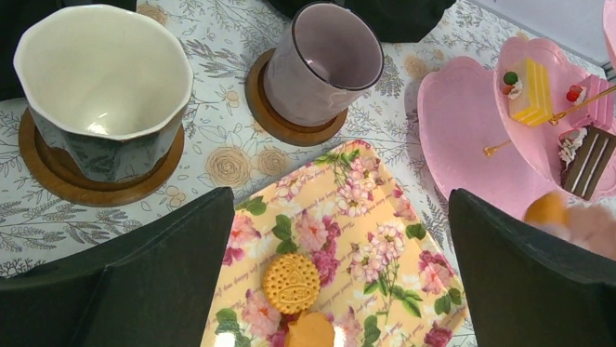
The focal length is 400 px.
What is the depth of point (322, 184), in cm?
38.8
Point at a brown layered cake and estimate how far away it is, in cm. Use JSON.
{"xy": [587, 143], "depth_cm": 39.4}
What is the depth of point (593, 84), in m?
0.466
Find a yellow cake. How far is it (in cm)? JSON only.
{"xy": [530, 104], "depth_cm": 39.6}
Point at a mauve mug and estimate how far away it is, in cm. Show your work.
Location: (347, 55)
Endpoints: (270, 103), (366, 23)
Apparent size = √((366 - 270)² + (103 - 23)²) = 125 px
Actual size ≈ 11.5 cm
Depth = focal length · actual size / apparent size = 400 · 11.5 / 125 = 36.8 cm
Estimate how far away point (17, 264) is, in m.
0.257
